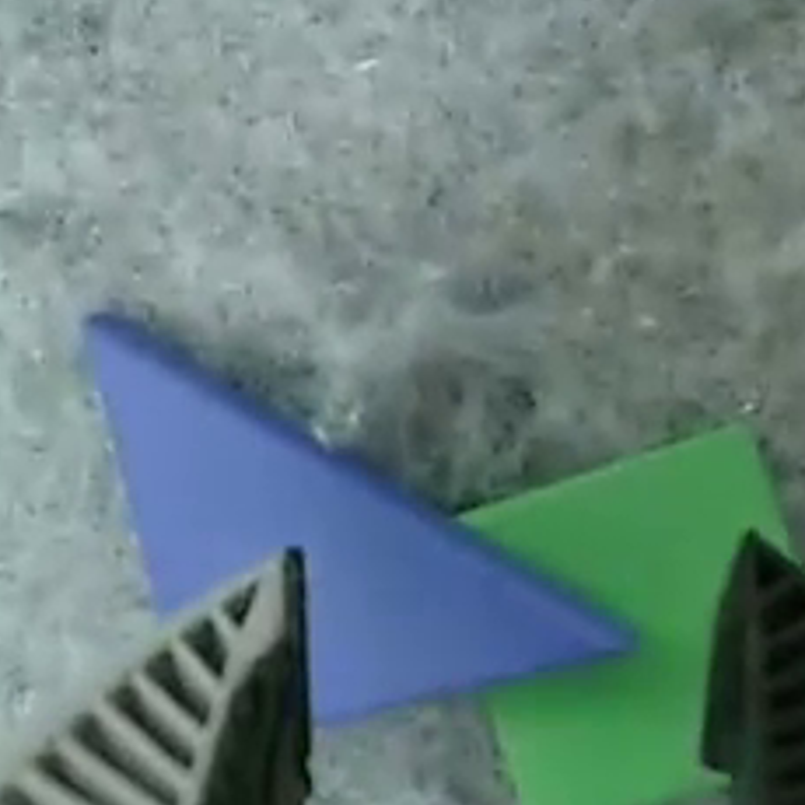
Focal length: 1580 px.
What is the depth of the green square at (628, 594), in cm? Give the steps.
Real span ≈ 3.5 cm
Edges: (589, 475), (695, 794)
Span in pixels = √((695 - 589)² + (794 - 475)²) = 336 px
Depth = focal length × real span / span in pixels = 1580 × 3.5 / 336 = 16.5 cm
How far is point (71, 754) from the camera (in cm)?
10.1
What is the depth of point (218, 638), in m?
0.118
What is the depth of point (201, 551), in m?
0.165
